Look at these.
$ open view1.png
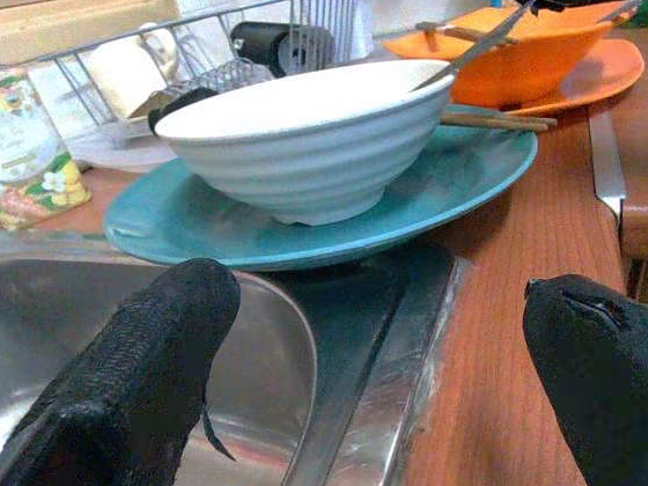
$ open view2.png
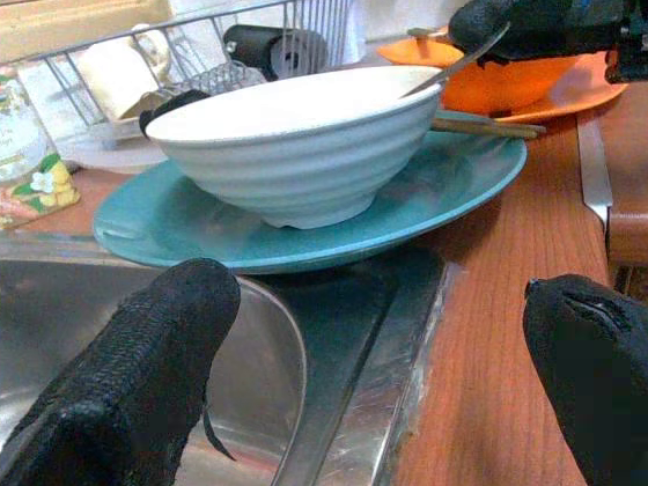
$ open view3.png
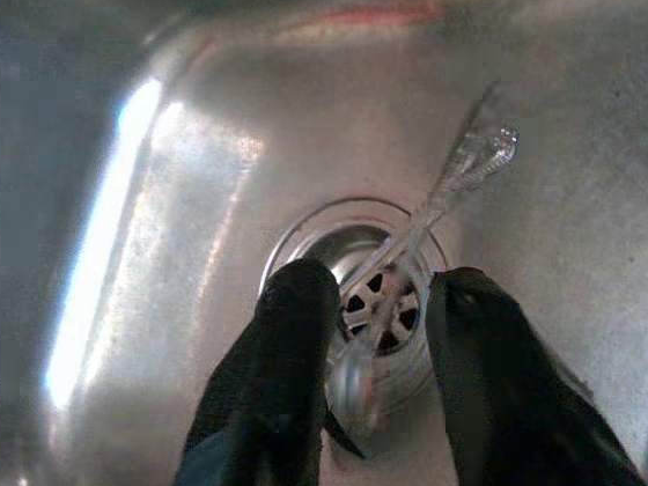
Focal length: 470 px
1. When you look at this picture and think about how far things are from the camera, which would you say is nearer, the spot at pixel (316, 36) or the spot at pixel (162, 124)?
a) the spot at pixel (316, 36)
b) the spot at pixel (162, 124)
a
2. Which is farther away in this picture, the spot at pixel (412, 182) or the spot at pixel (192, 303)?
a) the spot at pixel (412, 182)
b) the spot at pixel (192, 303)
b
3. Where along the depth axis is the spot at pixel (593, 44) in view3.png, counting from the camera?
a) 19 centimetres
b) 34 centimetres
a
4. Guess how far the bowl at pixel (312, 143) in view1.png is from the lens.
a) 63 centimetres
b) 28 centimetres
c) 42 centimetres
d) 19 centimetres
d
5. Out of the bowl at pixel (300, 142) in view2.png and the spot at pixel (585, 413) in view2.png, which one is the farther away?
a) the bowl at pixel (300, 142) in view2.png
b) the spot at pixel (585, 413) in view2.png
a
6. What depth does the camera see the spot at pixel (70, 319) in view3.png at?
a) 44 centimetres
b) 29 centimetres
b
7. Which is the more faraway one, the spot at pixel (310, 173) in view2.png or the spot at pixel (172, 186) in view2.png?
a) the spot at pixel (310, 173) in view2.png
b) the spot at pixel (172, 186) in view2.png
b
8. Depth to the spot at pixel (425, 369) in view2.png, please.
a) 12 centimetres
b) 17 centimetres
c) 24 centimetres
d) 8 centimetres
b
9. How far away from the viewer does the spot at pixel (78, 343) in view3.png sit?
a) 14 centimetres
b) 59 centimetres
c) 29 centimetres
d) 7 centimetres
c
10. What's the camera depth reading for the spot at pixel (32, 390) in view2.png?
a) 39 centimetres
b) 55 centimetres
a
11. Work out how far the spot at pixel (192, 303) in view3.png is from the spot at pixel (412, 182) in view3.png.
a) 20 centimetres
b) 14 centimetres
b
